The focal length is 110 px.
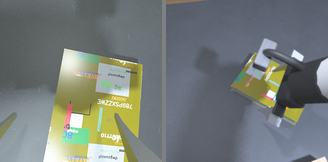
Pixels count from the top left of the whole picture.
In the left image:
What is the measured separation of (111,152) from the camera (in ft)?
0.525

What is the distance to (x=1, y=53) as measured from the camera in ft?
0.594

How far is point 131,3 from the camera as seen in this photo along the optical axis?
0.232 metres

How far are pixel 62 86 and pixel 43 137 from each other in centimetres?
8.4

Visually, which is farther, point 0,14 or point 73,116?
point 0,14

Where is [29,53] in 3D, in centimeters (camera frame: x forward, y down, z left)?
(18.8, -4.5, 8.5)

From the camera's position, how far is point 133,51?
21.7 cm

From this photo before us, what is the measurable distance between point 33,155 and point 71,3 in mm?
264

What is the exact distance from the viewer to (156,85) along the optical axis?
214mm

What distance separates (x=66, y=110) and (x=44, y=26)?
0.147m

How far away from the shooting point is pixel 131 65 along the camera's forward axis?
0.184m

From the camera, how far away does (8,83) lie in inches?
6.94

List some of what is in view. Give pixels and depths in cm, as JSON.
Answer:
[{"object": "book", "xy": [93, 108], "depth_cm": 16.5}]

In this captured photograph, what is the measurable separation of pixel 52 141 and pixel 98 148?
0.065 meters

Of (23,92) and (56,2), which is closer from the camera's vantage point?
(23,92)

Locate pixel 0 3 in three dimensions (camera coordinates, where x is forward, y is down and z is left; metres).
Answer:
(0.192, -0.131, 0.135)

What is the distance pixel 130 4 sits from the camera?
0.760ft

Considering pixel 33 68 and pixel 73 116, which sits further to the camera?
pixel 33 68
